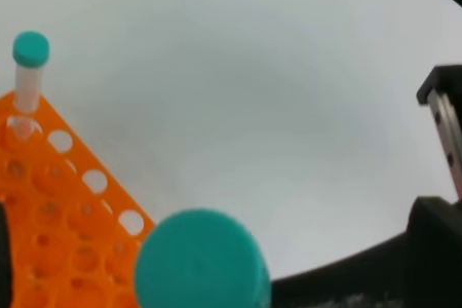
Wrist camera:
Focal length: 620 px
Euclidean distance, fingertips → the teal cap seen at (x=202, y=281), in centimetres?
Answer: 3.9 centimetres
